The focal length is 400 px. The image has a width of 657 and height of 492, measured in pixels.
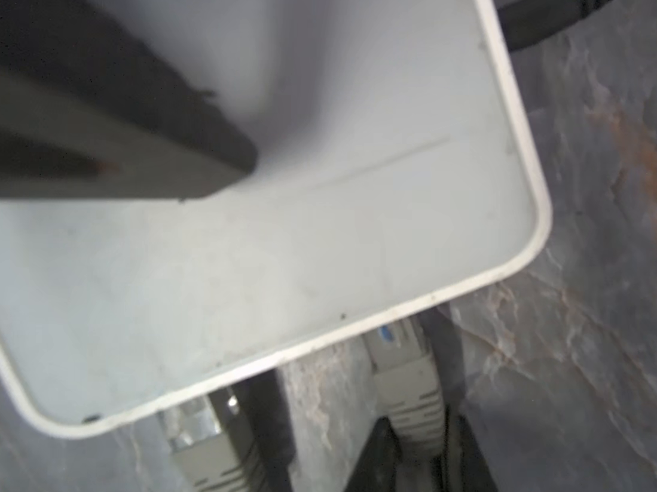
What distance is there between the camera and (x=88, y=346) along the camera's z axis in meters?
0.091

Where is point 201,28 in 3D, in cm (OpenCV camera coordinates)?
(-2.1, -3.5, 7.3)

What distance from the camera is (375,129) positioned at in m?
0.071

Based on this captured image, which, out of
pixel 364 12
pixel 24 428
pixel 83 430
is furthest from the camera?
pixel 24 428

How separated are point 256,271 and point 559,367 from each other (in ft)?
0.238

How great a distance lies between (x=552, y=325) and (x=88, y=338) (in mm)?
97

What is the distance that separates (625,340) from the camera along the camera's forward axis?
0.085 meters

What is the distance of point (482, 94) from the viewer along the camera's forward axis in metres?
0.067

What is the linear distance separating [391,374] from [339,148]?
45 millimetres

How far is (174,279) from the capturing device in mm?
84

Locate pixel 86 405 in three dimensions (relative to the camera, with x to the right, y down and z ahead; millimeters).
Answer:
(-44, 28, 93)

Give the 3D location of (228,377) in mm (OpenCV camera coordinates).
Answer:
(-18, 23, 86)

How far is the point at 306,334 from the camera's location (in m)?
0.081

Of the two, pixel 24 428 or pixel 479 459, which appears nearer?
pixel 479 459

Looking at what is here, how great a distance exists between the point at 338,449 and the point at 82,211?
73 mm

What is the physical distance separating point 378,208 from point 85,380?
0.065 m

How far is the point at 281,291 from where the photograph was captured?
0.080m

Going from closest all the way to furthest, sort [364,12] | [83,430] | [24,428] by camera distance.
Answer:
[364,12] → [83,430] → [24,428]

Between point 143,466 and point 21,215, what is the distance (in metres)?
0.063

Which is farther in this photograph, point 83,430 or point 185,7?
point 83,430

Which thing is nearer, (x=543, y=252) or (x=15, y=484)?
(x=543, y=252)

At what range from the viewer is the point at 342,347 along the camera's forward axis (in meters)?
0.101

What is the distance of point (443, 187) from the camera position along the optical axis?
0.071 m
